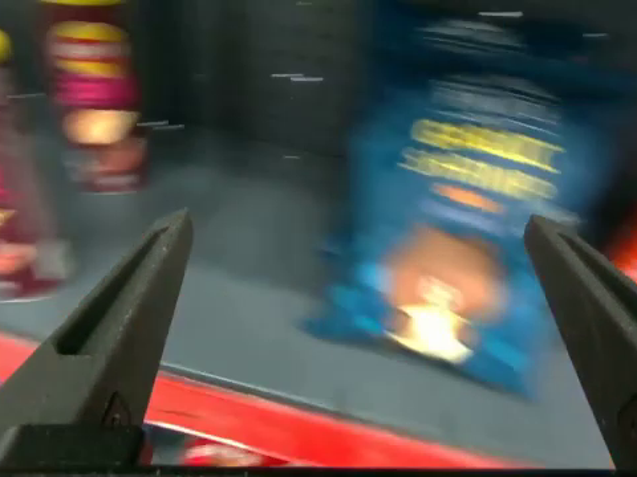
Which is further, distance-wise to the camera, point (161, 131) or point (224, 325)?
point (161, 131)

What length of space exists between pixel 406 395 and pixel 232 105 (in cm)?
36.4

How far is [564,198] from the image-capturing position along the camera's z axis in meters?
0.32

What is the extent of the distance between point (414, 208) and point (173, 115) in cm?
34.9

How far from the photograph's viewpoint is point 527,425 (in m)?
0.35

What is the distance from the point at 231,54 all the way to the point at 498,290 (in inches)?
14.11

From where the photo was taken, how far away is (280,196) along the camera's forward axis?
0.53m

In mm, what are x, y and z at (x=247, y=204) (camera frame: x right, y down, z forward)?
(-83, -40, 508)

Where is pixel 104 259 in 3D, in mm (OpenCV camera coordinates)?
(-205, 20, 416)

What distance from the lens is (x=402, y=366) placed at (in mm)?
373

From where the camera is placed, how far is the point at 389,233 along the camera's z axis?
0.32m

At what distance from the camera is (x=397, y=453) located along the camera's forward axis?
335 millimetres

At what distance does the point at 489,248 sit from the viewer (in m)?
0.32

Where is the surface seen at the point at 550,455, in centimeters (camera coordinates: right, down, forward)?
(18.1, 17.0, 32.9)

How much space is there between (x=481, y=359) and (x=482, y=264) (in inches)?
3.47

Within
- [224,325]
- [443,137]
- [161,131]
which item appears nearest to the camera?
[443,137]

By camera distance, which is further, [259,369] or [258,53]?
[258,53]

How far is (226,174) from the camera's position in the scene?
54.7 cm

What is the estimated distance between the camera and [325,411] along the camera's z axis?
0.34m

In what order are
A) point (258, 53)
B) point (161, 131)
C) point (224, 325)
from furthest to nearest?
point (161, 131), point (258, 53), point (224, 325)

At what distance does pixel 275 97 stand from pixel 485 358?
0.35 metres

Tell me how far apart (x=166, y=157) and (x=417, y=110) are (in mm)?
362

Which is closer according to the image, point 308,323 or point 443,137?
point 443,137
